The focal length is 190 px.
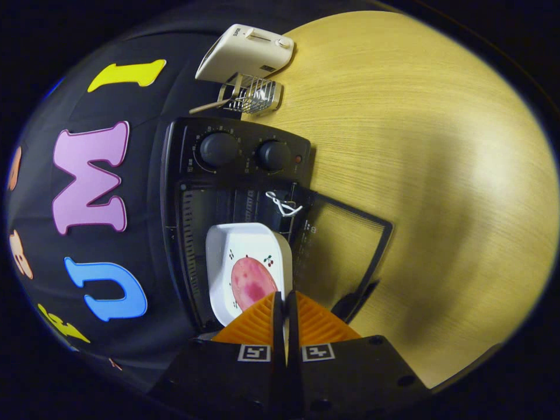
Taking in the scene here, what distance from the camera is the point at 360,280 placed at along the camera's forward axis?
21.7cm

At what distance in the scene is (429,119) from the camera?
13.3 centimetres

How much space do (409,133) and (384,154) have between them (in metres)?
0.04

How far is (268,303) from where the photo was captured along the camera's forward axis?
124 mm

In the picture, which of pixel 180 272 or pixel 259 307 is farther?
pixel 180 272

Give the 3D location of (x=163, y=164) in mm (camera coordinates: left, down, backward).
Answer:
(109, -50, -151)

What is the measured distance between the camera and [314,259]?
11.11 inches

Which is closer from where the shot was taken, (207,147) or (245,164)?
(207,147)

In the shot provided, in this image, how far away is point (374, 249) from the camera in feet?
0.67

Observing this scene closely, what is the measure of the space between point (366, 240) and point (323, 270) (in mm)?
91

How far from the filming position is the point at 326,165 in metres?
0.25

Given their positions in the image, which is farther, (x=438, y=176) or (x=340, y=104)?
(x=340, y=104)

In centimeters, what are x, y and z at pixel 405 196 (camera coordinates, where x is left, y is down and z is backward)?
(-13.3, -1.8, -17.2)

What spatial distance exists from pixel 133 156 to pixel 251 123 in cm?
46.7

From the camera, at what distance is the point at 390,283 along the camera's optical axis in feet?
0.61

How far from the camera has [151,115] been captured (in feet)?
1.35

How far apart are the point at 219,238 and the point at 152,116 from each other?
1.692ft
